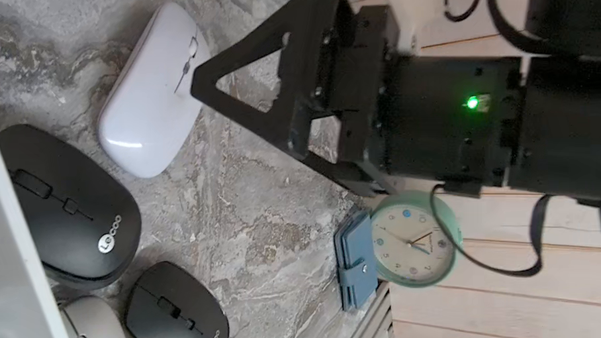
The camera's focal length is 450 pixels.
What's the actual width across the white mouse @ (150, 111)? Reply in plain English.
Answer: It measures about 2.1 inches.
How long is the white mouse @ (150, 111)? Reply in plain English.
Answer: Maybe 4.1 inches.
